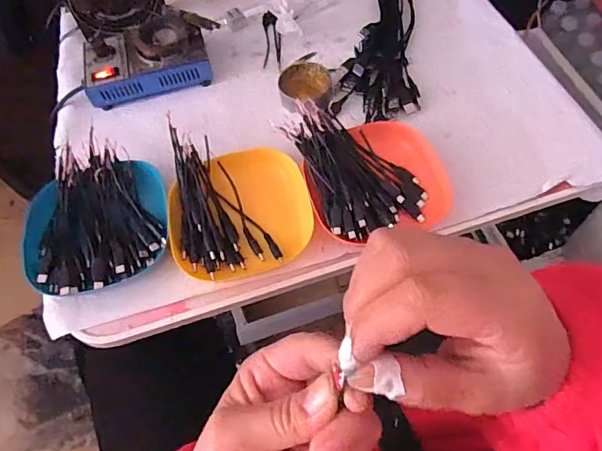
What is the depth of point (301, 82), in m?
0.567
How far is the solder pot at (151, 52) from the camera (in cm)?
60.4
